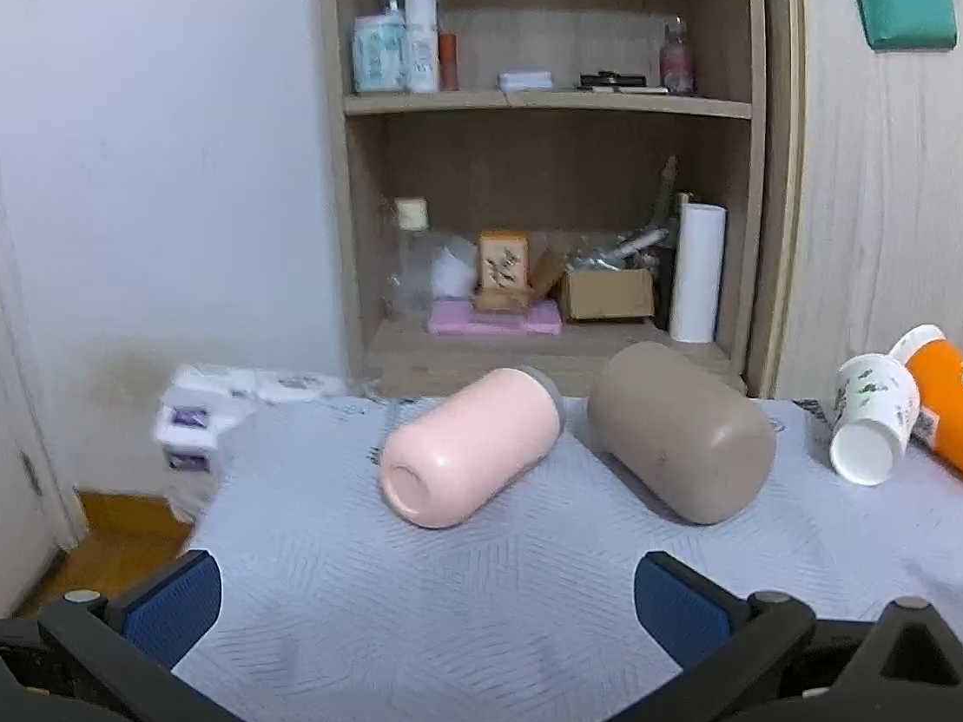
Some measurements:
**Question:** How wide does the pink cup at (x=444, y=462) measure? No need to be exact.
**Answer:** About 0.06 m, judging by the image.

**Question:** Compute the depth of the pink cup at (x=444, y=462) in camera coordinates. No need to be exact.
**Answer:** About 0.33 m.

